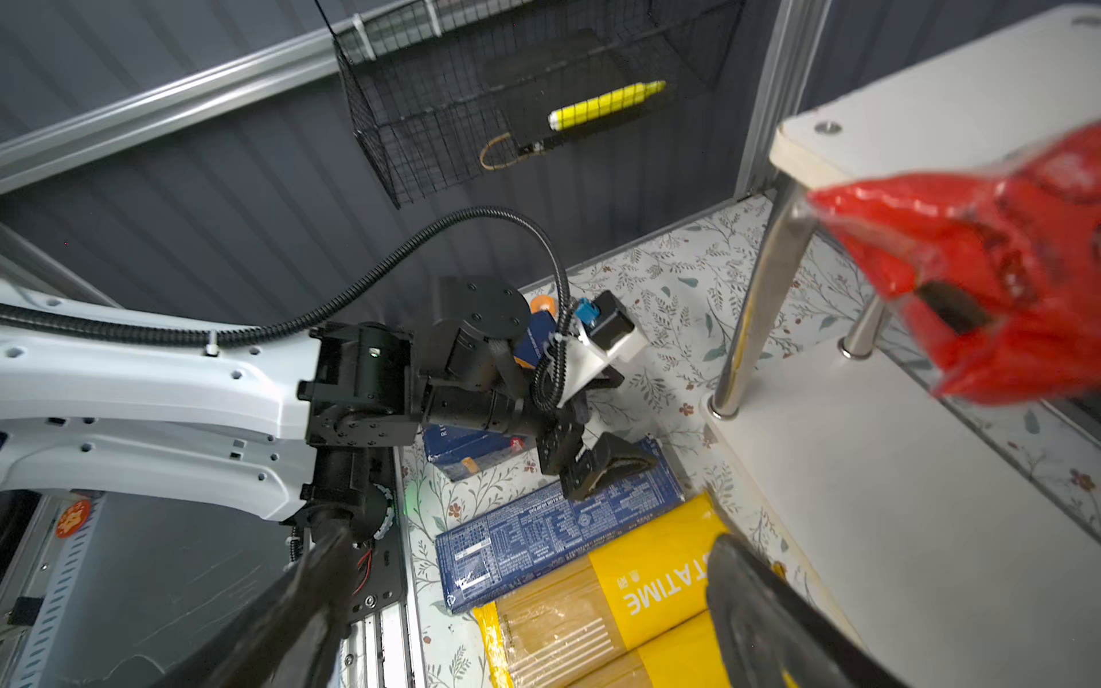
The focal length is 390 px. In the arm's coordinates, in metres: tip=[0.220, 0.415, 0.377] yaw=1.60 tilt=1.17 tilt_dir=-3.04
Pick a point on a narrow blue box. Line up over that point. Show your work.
Narrow blue box: at (541, 531)
Spot straight below the gripper: (601, 653)
Offset right in the picture ≈ -0.052 m
Offset up in the picture ≈ 0.096 m
Picture right, in the arm's axes = (cos(yaw), sin(yaw)) = (cos(1.60), sin(1.60)) = (-0.029, 1.000)
Picture up, in the arm's axes = (-sin(yaw), cos(yaw)) = (-1.000, -0.029)
Move = offset right · picture right + offset up · picture up = -0.052 · (-0.029, 1.000) + 0.096 · (-1.000, -0.029) = (-0.094, -0.055) m
Goal = tip + move = (0.220, 0.415) + (-0.094, -0.055) = (0.126, 0.360) m
Length of the move = √((-0.094)² + (-0.055)²) = 0.109 m
Lined up before the move (within 0.02 m)? 0.109 ≥ 0.02, so no
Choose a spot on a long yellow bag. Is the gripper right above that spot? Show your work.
Long yellow bag: at (605, 603)
Spot straight below the gripper: (601, 653)
Offset right in the picture ≈ 0.009 m
Offset up in the picture ≈ 0.036 m
Picture right, in the arm's axes = (cos(yaw), sin(yaw)) = (cos(1.60), sin(1.60)) = (-0.029, 1.000)
Picture up, in the arm's axes = (-sin(yaw), cos(yaw)) = (-1.000, -0.029)
Move = offset right · picture right + offset up · picture up = 0.009 · (-0.029, 1.000) + 0.036 · (-1.000, -0.029) = (-0.036, 0.008) m
Goal = tip + move = (0.220, 0.415) + (-0.036, 0.008) = (0.184, 0.423) m
Length of the move = √((-0.036)² + 0.008²) = 0.037 m
Lined up (within 0.02 m)? 0.037 ≥ 0.02, so no
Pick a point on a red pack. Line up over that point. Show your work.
Red pack: at (976, 251)
Spot straight below the gripper: (601, 653)
Offset right in the picture ≈ 0.128 m
Offset up in the picture ≈ 0.063 m
Picture right, in the arm's axes = (cos(yaw), sin(yaw)) = (cos(1.60), sin(1.60)) = (-0.029, 1.000)
Picture up, in the arm's axes = (-sin(yaw), cos(yaw)) = (-1.000, -0.029)
Move = offset right · picture right + offset up · picture up = 0.128 · (-0.029, 1.000) + 0.063 · (-1.000, -0.029) = (-0.067, 0.126) m
Goal = tip + move = (0.220, 0.415) + (-0.067, 0.126) = (0.153, 0.541) m
Length of the move = √((-0.067)² + 0.126²) = 0.143 m
Lined up before the move (within 0.02 m)? 0.143 ≥ 0.02, so no
